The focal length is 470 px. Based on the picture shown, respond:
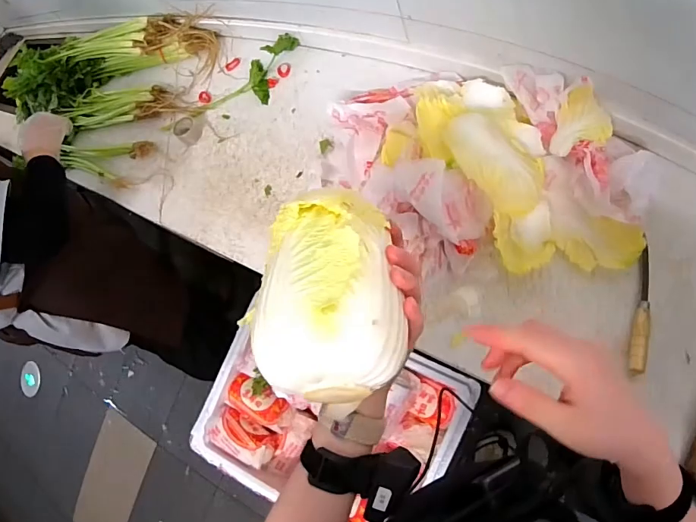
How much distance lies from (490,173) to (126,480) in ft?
5.658

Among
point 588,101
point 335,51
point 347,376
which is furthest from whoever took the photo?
point 335,51

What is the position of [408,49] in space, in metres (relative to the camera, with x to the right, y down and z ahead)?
(0.097, -0.358, 0.724)

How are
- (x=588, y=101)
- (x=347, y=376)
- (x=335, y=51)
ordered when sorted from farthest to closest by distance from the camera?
(x=335, y=51) > (x=588, y=101) > (x=347, y=376)

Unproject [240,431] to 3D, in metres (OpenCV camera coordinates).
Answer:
(-0.263, 0.408, 1.054)

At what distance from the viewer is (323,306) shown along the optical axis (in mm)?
273

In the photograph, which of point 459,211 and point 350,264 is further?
point 459,211

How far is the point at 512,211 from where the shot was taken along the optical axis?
572 mm

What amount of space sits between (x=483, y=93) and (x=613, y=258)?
30.4 centimetres

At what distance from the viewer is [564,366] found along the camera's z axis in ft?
0.839

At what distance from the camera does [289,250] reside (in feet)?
1.012

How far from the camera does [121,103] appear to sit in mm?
889

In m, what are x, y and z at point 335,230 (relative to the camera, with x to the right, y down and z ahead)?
(-0.008, -0.020, 0.304)

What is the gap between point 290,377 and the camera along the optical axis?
285 millimetres

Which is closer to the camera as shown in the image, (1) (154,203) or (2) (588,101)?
(2) (588,101)

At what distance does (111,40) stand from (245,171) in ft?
1.737

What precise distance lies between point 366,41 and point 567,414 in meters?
0.700

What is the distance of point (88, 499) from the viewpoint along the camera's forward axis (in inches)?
61.36

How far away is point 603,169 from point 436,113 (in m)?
0.237

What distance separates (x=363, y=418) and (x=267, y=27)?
2.577 feet

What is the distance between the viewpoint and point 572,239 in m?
0.585

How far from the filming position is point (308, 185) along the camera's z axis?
733 millimetres
